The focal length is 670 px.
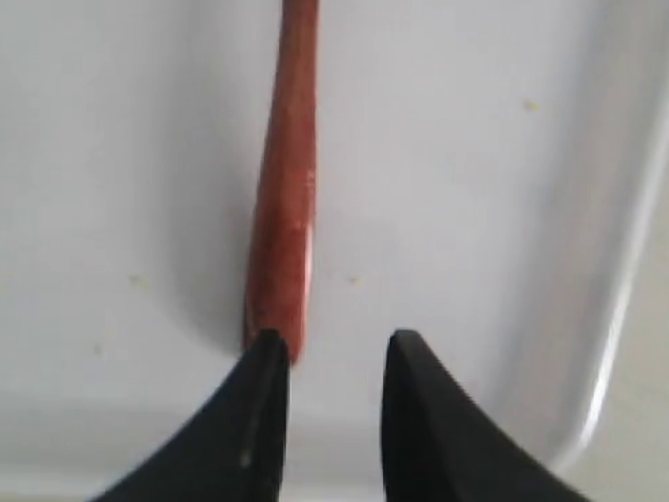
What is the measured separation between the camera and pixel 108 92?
0.501ft

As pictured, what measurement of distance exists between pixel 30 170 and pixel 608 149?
142 mm

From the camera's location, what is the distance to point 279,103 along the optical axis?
0.506 ft

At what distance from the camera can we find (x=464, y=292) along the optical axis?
0.181 metres

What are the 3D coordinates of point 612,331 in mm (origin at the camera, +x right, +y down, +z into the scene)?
(75, 22, 183)

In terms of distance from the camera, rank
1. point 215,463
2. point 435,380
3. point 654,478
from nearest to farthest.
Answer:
point 215,463 < point 435,380 < point 654,478

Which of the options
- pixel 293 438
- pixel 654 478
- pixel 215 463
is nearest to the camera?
pixel 215 463

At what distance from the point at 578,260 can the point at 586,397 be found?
1.46 inches

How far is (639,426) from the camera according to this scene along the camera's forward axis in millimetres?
202

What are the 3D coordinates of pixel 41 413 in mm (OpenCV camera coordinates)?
(-69, 38, 166)

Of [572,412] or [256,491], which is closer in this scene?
[256,491]

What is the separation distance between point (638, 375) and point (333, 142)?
11.3 centimetres

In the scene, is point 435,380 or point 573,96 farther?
point 573,96

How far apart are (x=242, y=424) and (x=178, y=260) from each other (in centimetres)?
8.5

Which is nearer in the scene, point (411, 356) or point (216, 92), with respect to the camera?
point (411, 356)

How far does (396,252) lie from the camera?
0.575ft

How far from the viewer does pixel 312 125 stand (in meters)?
0.158

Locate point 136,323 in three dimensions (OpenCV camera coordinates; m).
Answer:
(-0.048, 0.017, 0.167)

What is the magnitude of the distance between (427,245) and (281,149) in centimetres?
4.7

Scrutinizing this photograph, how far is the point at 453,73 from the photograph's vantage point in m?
0.167

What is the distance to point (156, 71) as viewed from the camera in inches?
6.04

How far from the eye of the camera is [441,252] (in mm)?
178

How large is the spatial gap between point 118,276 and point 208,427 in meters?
0.087
